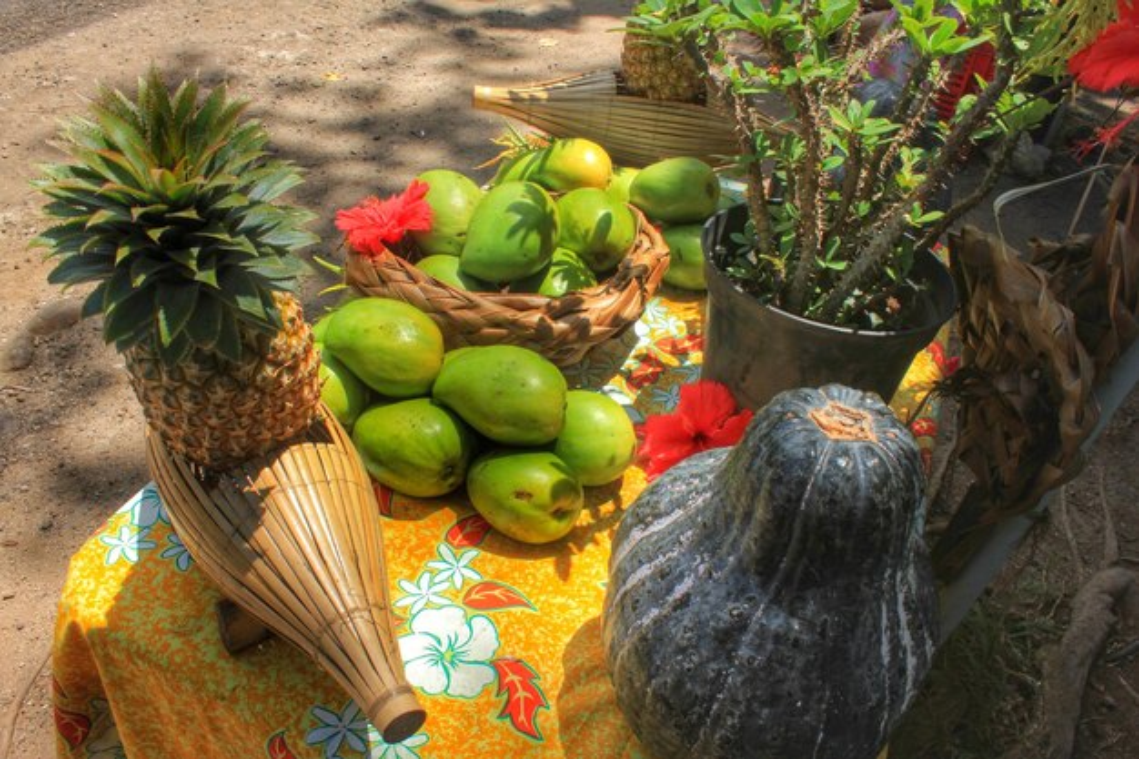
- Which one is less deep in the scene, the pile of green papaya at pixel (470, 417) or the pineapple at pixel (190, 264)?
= pineapple
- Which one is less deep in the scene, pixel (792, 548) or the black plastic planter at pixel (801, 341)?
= pixel (792, 548)
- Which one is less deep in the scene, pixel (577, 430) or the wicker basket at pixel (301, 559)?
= wicker basket at pixel (301, 559)
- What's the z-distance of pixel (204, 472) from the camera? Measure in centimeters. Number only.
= 96.9
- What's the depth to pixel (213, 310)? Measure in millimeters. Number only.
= 892
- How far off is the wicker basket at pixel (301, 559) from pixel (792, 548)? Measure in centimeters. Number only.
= 37.0
